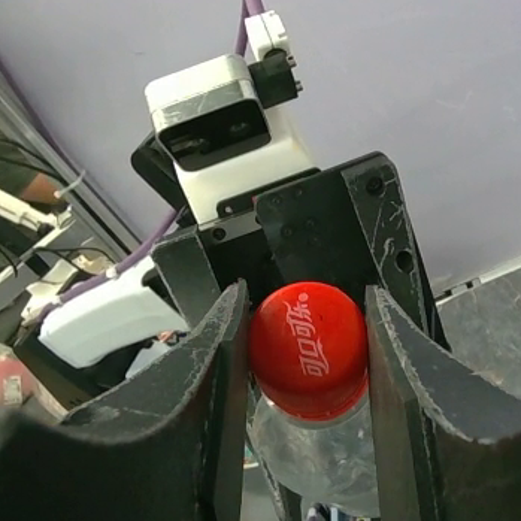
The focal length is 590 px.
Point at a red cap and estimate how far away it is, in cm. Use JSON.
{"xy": [308, 329], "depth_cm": 12.9}
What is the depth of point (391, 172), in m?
0.237
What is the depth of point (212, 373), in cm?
9.1
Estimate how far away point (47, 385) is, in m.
0.523
